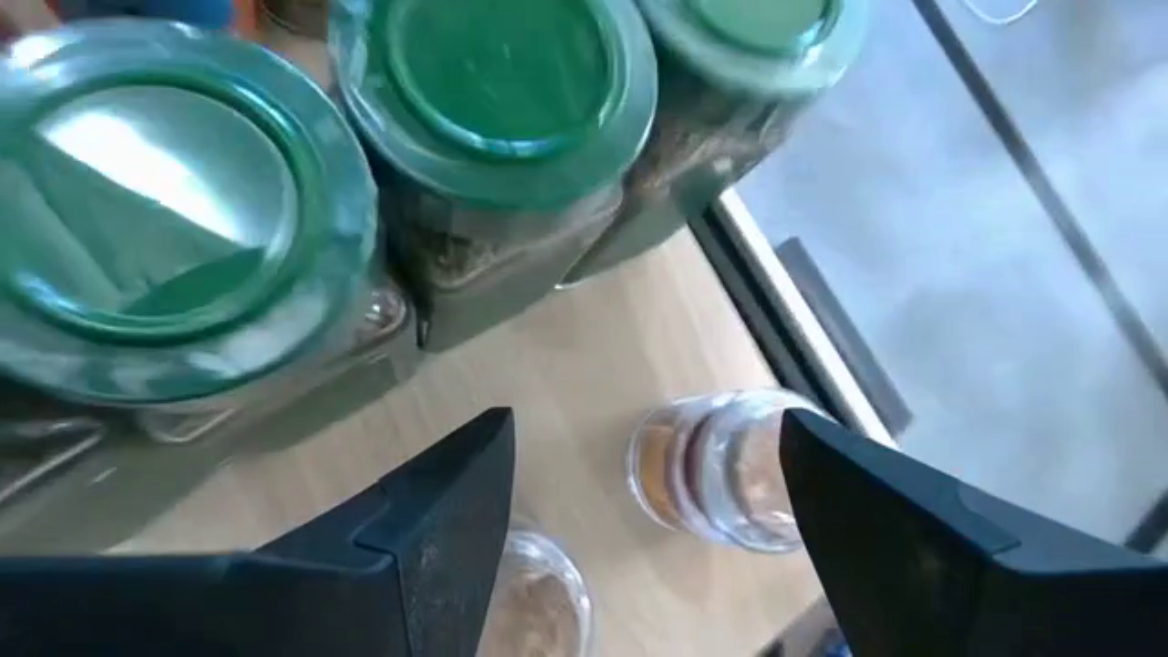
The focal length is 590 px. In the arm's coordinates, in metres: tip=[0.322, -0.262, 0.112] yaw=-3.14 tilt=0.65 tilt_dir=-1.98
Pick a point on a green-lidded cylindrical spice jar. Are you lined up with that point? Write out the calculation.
Green-lidded cylindrical spice jar: pixel (500, 90)
Spot straight below the gripper: (557, 446)
Error right in the picture ≈ -0.033 m
Error up in the picture ≈ 0.047 m
Picture right, in the arm's axes = (cos(yaw), sin(yaw)) = (cos(-3.14), sin(-3.14)) = (-1.000, -0.002)
Picture up, in the arm's axes = (-sin(yaw), cos(yaw)) = (0.002, -1.000)
Move = error right * picture right + error up * picture up = -0.033 * (-1.000, -0.002) + 0.047 * (0.002, -1.000) = (0.033, -0.047) m
New position = tip + move = (0.322, -0.262) + (0.033, -0.047) = (0.355, -0.309) m
Length of the move = sqrt(0.033^2 + (-0.047)^2) = 0.057 m
Lined up (within 0.02 m)? 0.057 >= 0.02, so no
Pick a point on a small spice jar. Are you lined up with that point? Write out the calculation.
Small spice jar: pixel (707, 486)
Spot straight below the gripper: (557, 446)
Error right in the picture ≈ 0.025 m
Error up in the picture ≈ -0.010 m
Picture right, in the arm's axes = (cos(yaw), sin(yaw)) = (cos(-3.14), sin(-3.14)) = (-1.000, -0.002)
Picture up, in the arm's axes = (-sin(yaw), cos(yaw)) = (0.002, -1.000)
Move = error right * picture right + error up * picture up = 0.025 * (-1.000, -0.002) + (-0.010) * (0.002, -1.000) = (-0.025, 0.010) m
New position = tip + move = (0.322, -0.262) + (-0.025, 0.010) = (0.297, -0.252) m
Length of the move = sqrt((-0.025)^2 + 0.010^2) = 0.027 m
Lined up (within 0.02 m)? 0.027 >= 0.02, so no
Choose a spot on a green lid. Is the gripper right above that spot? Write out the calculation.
Green lid: pixel (188, 208)
Spot straight below the gripper: (557, 446)
Error right in the picture ≈ -0.070 m
Error up in the picture ≈ 0.023 m
Picture right, in the arm's axes = (cos(yaw), sin(yaw)) = (cos(-3.14), sin(-3.14)) = (-1.000, -0.002)
Picture up, in the arm's axes = (-sin(yaw), cos(yaw)) = (0.002, -1.000)
Move = error right * picture right + error up * picture up = -0.070 * (-1.000, -0.002) + 0.023 * (0.002, -1.000) = (0.070, -0.023) m
New position = tip + move = (0.322, -0.262) + (0.070, -0.023) = (0.392, -0.285) m
Length of the move = sqrt(0.070^2 + (-0.023)^2) = 0.074 m
Lined up (within 0.02 m)? 0.074 >= 0.02, so no
